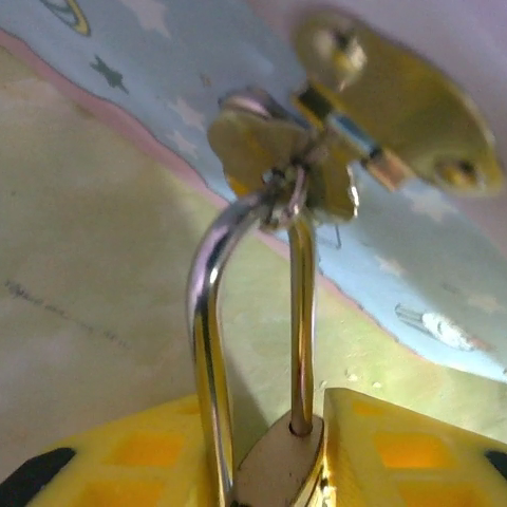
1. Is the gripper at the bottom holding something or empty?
holding something
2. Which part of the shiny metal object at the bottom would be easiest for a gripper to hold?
its solid body, below the loop
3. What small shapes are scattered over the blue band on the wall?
stars and spacecraft or planet drawings
